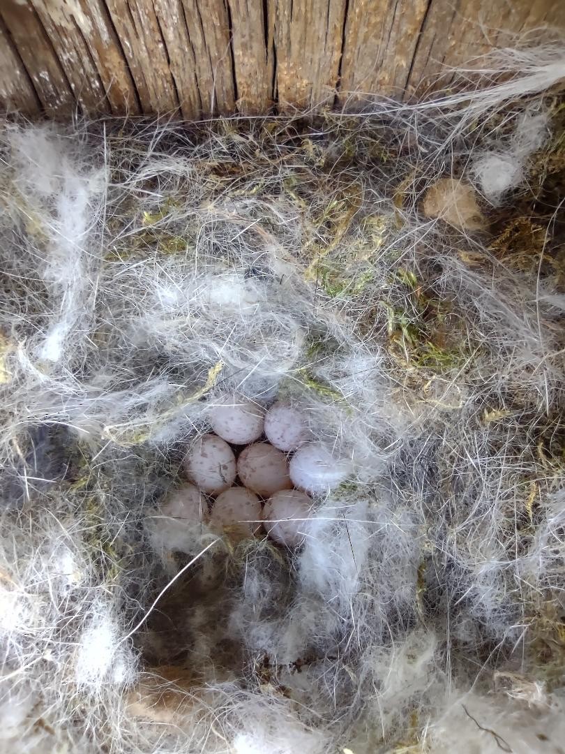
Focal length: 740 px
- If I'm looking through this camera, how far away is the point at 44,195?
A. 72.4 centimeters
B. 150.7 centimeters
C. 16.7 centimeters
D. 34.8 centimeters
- C
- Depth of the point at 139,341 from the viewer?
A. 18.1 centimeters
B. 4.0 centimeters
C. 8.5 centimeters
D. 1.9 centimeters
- A
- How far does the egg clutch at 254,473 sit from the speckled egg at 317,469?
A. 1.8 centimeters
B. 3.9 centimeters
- A
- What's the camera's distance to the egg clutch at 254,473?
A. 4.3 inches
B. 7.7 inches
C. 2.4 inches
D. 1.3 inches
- B
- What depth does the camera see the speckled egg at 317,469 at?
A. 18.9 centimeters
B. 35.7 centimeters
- A
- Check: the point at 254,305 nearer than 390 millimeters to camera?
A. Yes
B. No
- A
